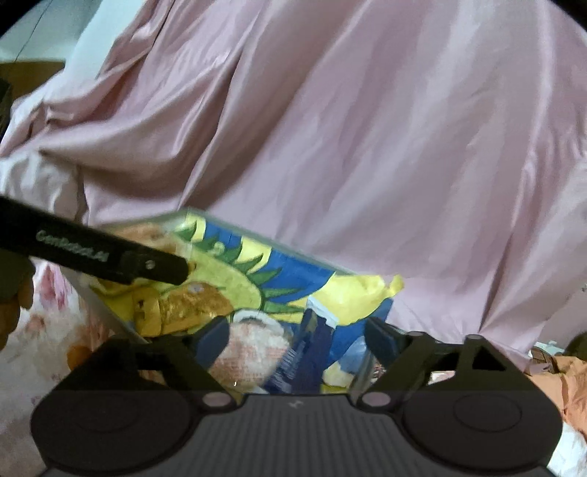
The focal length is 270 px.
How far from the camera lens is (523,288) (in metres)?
0.36

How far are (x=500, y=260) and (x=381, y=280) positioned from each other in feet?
0.98

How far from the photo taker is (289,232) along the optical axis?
1.587 feet

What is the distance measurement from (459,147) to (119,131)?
0.51 metres

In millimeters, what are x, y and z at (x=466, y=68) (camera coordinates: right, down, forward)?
(251, -276, 272)

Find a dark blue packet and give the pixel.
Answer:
(312,356)

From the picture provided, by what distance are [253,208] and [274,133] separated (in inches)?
5.81

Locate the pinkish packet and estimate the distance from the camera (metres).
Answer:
[253,349], 0.201 metres

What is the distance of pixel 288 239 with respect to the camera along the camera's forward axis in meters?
0.49

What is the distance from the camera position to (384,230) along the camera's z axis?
0.43 metres

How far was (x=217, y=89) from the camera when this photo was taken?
0.35 m

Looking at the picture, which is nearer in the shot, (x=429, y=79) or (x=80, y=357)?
(x=80, y=357)

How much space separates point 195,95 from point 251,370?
40.1 centimetres

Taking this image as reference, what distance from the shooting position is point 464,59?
0.27 meters

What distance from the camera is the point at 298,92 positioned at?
44.0 cm

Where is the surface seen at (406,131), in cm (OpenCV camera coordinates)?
(16.2, -18.3, 35.0)

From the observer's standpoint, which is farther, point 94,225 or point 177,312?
point 94,225

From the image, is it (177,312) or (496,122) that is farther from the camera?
(496,122)

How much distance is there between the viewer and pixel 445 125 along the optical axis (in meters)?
0.33
